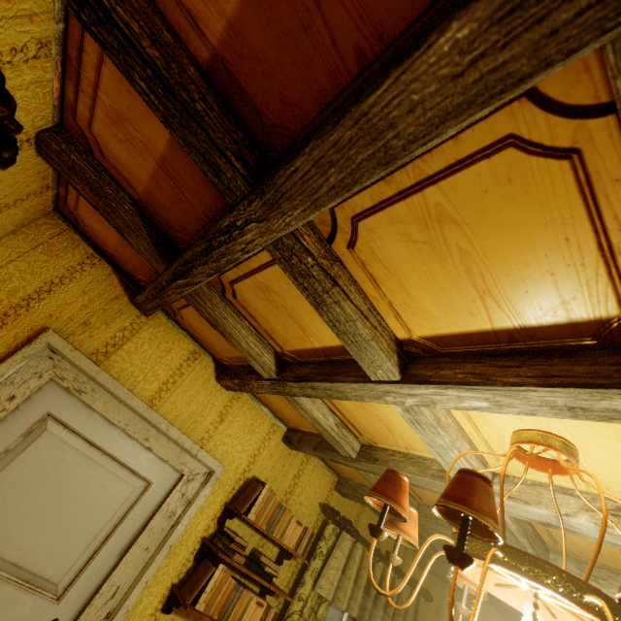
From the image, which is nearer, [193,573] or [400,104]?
[400,104]

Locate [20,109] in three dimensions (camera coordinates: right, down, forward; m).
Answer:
(-1.05, -0.73, 1.12)

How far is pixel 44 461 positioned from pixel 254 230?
198cm

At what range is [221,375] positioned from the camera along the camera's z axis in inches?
97.2

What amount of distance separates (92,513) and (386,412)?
1916 millimetres

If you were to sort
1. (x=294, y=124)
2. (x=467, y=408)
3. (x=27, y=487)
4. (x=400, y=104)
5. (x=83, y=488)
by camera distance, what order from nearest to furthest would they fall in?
1. (x=400, y=104)
2. (x=294, y=124)
3. (x=467, y=408)
4. (x=27, y=487)
5. (x=83, y=488)

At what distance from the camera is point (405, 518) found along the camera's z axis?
41.6 inches

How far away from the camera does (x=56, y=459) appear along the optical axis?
1.86 m

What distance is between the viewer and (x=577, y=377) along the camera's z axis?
0.80 m

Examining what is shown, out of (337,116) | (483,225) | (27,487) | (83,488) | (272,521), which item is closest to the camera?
(337,116)

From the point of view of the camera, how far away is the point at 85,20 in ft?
2.56

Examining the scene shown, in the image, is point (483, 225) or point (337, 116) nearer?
point (337, 116)

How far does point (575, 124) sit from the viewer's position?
0.55m

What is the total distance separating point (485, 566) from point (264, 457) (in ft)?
7.02

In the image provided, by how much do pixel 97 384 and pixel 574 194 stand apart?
245 cm

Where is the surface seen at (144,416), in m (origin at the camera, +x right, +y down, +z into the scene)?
(-1.13, 0.72, 2.10)

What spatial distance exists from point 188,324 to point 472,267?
1.98m

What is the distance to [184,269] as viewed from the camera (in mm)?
1425

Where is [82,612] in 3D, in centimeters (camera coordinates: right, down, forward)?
(-131, 175, 179)

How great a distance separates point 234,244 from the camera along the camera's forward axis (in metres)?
1.10

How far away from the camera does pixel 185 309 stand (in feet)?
6.90

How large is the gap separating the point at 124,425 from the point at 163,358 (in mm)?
490

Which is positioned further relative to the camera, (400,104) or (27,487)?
(27,487)
